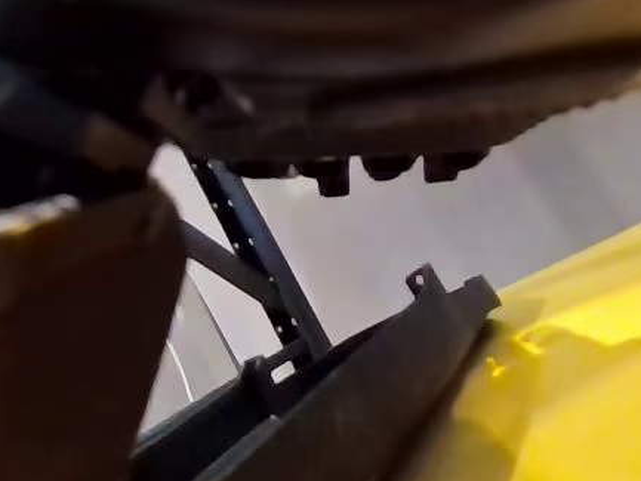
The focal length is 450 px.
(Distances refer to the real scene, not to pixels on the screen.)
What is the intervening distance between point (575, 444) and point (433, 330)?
0.10 metres

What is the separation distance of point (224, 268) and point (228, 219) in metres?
0.12

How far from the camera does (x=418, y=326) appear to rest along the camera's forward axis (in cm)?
20.0

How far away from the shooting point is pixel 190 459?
24.4 cm

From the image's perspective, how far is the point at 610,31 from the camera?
0.05 m

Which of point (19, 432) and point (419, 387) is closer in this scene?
point (19, 432)

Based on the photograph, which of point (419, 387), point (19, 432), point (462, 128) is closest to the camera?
point (19, 432)

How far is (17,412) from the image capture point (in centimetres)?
4.4

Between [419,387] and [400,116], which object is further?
[419,387]

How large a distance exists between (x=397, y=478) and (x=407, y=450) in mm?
14

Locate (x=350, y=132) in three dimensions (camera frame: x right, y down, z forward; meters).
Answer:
(0.004, -0.016, 0.066)

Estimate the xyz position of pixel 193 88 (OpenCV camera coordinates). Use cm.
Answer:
(-1.6, -1.9, 5.6)

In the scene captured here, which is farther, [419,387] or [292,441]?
[419,387]

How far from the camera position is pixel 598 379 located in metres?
0.13

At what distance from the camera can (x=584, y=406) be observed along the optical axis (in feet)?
0.40

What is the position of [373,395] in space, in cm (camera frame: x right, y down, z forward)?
(1.8, 5.2, 15.1)

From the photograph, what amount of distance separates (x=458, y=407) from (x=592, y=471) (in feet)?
0.23

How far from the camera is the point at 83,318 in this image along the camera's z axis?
47 millimetres

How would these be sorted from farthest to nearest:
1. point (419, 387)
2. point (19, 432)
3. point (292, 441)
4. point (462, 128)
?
point (419, 387)
point (292, 441)
point (462, 128)
point (19, 432)

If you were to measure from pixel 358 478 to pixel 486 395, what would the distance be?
0.06 m

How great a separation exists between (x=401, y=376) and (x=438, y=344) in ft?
0.13

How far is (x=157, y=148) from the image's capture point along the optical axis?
0.198 ft

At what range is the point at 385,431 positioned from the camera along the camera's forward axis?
14.6 cm
